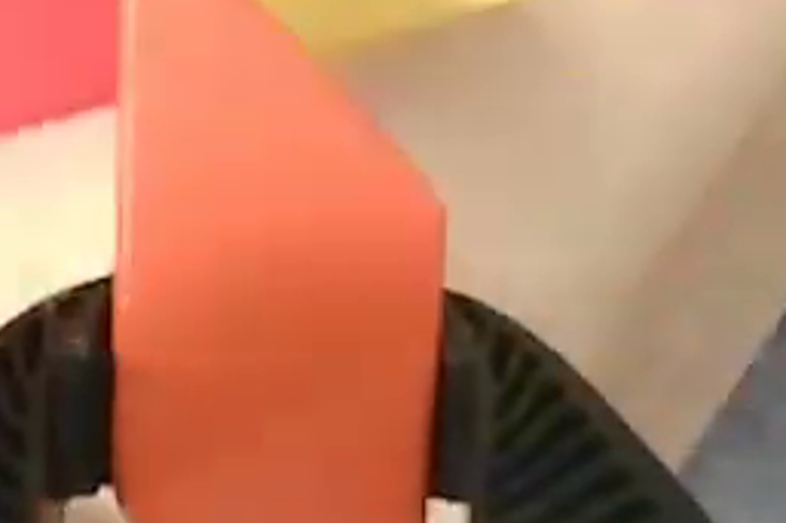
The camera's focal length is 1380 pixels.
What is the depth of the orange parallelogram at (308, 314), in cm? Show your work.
True size: about 2.6 cm
Edges: (113, 310), (441, 317)
Apparent size = sqrt((441 - 113)^2 + (317 - 310)^2) = 328 px
Distance from the camera = focal length * true size / apparent size = 1380 * 2.6 / 328 = 10.9 cm
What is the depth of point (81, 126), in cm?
13.5
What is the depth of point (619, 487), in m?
0.098
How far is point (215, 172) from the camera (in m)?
0.106
